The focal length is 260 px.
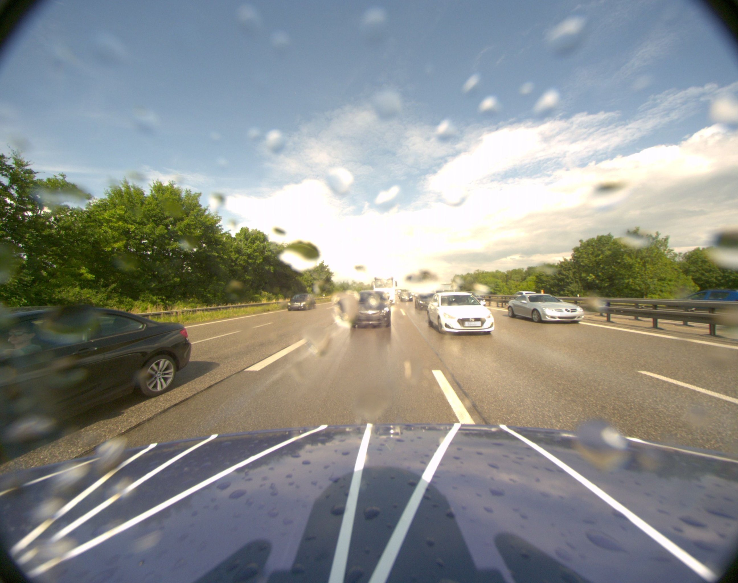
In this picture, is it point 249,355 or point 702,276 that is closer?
point 249,355

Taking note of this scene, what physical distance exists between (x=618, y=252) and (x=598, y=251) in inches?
110

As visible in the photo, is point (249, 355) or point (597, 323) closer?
point (249, 355)

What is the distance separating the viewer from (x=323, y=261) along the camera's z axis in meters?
58.4

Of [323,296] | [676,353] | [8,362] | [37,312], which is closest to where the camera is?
[8,362]

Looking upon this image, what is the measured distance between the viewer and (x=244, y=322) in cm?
1568

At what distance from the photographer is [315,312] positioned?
21.8 metres

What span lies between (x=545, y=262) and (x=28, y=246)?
74.6 metres

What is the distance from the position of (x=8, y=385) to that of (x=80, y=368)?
24.8 inches

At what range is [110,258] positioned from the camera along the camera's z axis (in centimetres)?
1524

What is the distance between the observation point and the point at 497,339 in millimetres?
8556

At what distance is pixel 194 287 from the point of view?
71.8ft

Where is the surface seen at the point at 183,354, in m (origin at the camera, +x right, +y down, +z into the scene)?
(-3.24, 1.04, 4.50)

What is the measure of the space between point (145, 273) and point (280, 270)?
17.0 meters

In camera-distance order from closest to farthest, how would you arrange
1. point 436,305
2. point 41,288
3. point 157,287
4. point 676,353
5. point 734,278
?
point 676,353 → point 436,305 → point 41,288 → point 157,287 → point 734,278

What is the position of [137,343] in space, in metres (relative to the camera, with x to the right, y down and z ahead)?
(-3.40, 0.71, 3.78)

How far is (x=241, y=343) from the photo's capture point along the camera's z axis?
29.4ft

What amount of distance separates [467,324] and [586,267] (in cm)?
5632

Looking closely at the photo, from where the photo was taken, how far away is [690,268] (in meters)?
61.1

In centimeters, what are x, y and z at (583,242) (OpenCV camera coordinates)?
(4021, -965, 4881)

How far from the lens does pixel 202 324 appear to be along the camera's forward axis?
50.4ft

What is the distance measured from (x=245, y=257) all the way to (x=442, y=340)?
2496cm

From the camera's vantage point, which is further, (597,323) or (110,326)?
(597,323)
